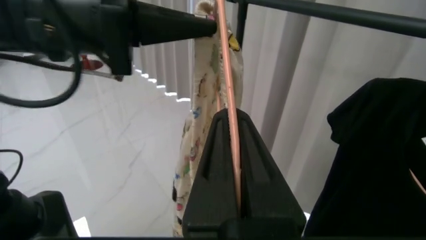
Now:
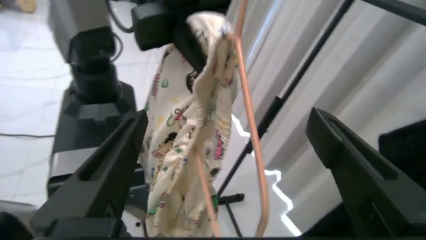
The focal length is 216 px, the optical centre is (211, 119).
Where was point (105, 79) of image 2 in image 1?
[11, 217]
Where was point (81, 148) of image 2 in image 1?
out of view
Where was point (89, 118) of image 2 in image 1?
out of view
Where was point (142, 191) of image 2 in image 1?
out of view
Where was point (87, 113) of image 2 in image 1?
out of view
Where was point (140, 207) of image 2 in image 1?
out of view
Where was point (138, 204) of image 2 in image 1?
out of view
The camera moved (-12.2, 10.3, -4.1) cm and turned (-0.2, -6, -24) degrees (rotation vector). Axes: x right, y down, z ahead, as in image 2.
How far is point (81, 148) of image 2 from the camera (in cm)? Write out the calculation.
Same point in image 1: out of view, so can't triangulate
Estimated depth ≈ 38.1 cm
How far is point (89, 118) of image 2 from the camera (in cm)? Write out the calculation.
Same point in image 1: out of view, so can't triangulate
Estimated depth ≈ 43.1 cm
